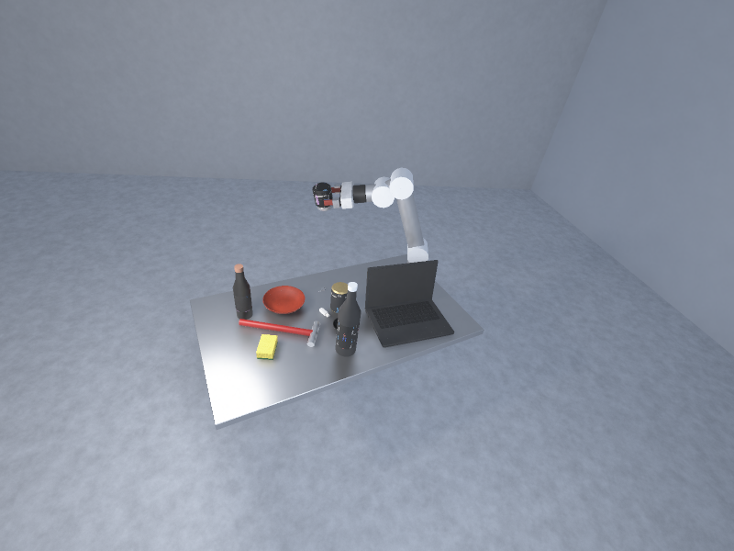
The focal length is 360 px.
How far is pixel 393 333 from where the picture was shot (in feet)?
4.58

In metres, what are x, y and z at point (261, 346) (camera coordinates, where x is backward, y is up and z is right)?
(-1.246, -0.245, -0.362)

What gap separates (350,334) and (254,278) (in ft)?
5.18

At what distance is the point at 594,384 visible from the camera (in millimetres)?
2171

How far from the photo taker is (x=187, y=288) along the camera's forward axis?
2.44 metres

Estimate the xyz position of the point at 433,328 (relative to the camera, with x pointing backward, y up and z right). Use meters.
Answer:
(-1.443, -0.211, 0.266)

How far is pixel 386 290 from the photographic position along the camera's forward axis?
4.856 feet

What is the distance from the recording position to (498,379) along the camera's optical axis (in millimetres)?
2118

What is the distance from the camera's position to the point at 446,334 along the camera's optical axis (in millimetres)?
1428

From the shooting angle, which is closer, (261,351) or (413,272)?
(261,351)

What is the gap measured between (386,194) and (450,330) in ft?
1.95

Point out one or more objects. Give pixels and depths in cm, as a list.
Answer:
- bowl (283, 299): 149.1 cm
- bottle (348, 323): 119.5 cm
- jar (322, 195): 141.0 cm
- can (338, 296): 141.0 cm

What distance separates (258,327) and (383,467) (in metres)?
0.88

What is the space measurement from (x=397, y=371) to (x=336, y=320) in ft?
2.72

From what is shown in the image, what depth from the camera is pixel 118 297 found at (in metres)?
2.30

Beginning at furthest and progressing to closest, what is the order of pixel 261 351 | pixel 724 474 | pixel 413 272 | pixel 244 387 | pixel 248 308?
pixel 724 474 > pixel 413 272 > pixel 248 308 > pixel 261 351 > pixel 244 387

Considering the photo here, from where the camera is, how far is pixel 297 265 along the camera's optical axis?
278.5 centimetres

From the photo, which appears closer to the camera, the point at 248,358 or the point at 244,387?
the point at 244,387
